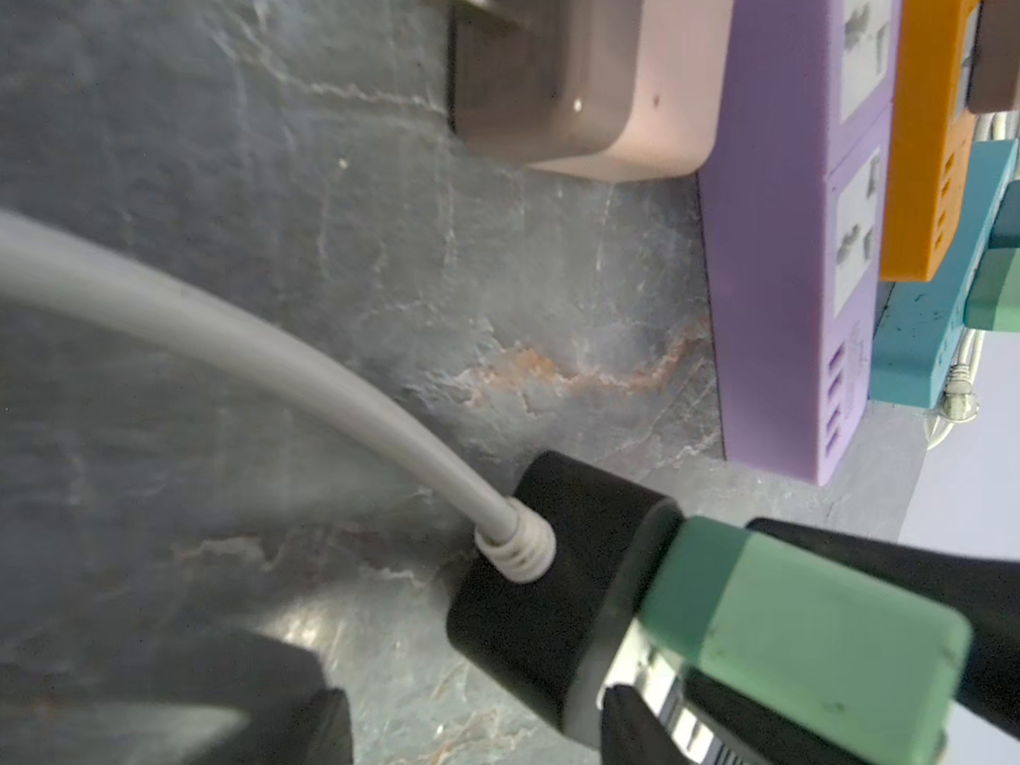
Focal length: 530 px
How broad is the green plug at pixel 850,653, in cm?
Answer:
I'd put it at 2.6 centimetres.
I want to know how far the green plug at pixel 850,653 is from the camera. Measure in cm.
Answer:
I'd estimate 8.4 centimetres.
